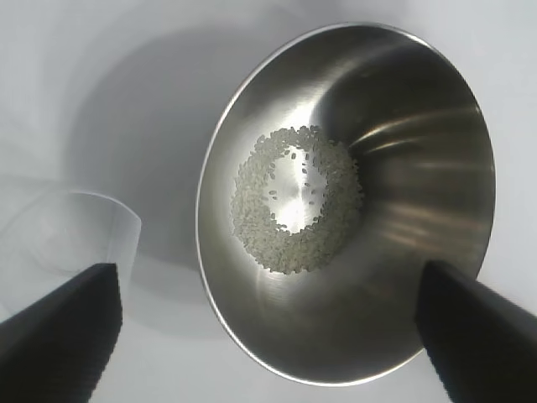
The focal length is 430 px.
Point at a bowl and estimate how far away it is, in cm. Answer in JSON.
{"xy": [352, 335], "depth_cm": 30.7}
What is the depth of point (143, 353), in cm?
31.6
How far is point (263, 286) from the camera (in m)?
0.330
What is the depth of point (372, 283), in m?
0.334
